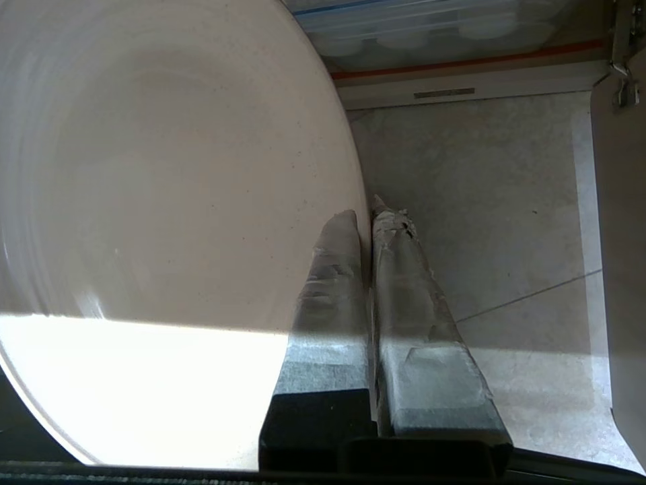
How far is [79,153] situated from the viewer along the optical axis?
0.190 meters

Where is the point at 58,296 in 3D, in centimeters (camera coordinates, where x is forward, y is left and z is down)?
(20.2, 12.3, 2.5)

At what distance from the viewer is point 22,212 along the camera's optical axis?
19.6 cm

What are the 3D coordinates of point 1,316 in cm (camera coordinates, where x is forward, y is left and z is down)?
(19.5, 14.4, 3.3)

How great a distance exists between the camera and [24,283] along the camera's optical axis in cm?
19.9

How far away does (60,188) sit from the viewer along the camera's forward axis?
0.639 feet

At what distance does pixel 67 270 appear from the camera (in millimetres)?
200

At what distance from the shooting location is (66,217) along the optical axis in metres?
0.197

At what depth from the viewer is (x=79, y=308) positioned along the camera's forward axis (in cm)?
20.2

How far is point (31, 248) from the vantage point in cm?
19.8
